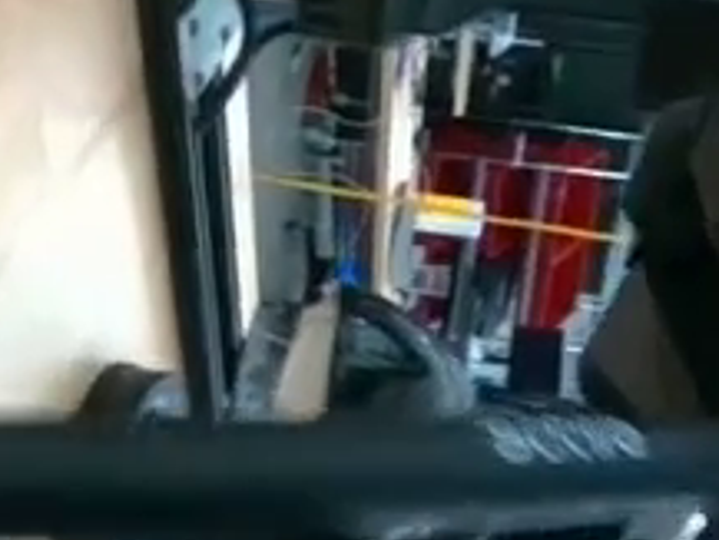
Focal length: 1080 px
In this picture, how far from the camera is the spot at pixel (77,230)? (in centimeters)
~53.5 cm
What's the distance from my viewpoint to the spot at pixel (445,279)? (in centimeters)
~291.4 cm
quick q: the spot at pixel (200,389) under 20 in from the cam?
Nope
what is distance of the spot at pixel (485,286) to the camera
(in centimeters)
~485.9 cm
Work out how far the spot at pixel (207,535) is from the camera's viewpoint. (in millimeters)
~86 mm
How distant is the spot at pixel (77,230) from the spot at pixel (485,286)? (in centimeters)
~438.3 cm
